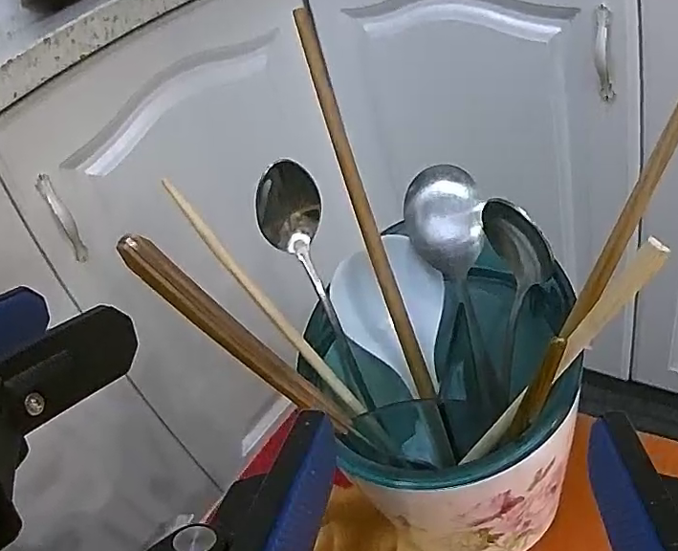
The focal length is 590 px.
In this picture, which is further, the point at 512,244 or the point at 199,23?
the point at 199,23

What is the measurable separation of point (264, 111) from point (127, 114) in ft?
0.69

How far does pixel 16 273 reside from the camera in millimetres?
560

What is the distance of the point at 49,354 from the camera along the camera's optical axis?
0.13m

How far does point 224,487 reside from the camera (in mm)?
868

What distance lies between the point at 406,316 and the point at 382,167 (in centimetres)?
64.8

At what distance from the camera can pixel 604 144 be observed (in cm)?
61.0

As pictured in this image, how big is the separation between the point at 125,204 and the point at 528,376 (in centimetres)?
52.6

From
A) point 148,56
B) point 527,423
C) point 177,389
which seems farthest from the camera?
point 177,389

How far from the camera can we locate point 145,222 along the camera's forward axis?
0.67 meters

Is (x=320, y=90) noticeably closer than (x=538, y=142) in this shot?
Yes

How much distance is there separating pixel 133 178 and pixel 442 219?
0.48 m

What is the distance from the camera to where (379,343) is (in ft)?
0.89

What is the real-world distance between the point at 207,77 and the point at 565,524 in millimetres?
618

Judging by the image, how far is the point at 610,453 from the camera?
0.10 meters

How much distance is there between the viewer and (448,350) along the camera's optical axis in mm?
275

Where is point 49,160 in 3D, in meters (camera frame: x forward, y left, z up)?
(0.556, 0.307, 0.117)

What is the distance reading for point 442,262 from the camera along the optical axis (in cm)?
26.4

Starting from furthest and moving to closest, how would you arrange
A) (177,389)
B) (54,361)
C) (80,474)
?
1. (177,389)
2. (80,474)
3. (54,361)

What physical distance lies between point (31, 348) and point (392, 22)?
26.47 inches

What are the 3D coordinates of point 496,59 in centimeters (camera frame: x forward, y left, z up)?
(63.1, -17.5, 25.0)

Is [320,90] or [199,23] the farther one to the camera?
[199,23]

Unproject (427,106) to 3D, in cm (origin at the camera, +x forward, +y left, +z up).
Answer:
(74.7, -11.2, 22.2)
